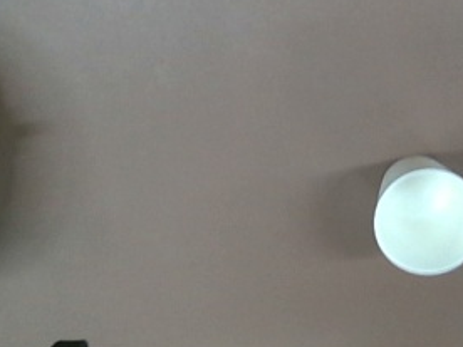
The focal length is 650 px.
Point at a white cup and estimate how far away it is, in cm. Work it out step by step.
Position in the image: (430, 213)
Edges: (411, 272), (446, 167)
Apparent span = √((446 - 411)² + (272 - 167)²) = 111 px
True span ≈ 7.9 cm
Distance from the camera = focal length × true span / apparent span = 650 × 7.9 / 111 = 46.3 cm
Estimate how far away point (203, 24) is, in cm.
51.6
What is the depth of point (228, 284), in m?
0.561
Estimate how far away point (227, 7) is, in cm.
51.2
